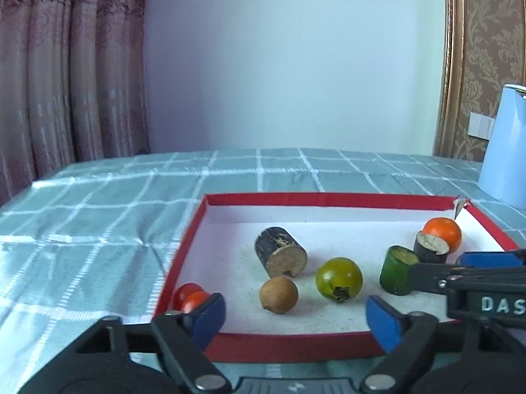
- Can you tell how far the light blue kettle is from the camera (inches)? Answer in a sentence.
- Looking through the camera, the light blue kettle is about 15.9 inches away.
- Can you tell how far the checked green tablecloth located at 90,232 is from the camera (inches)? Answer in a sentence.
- Looking through the camera, the checked green tablecloth is about 10.9 inches away.
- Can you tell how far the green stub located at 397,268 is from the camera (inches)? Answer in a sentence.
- Looking through the camera, the green stub located at 397,268 is about 8.4 inches away.
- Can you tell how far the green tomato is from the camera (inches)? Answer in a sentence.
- Looking through the camera, the green tomato is about 7.9 inches away.
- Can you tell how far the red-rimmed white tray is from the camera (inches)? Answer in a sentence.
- Looking through the camera, the red-rimmed white tray is about 5.9 inches away.
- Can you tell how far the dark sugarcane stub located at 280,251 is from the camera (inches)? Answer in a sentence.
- Looking through the camera, the dark sugarcane stub located at 280,251 is about 8.5 inches away.
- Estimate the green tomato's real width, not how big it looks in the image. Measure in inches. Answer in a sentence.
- The green tomato measures 1.3 inches across.
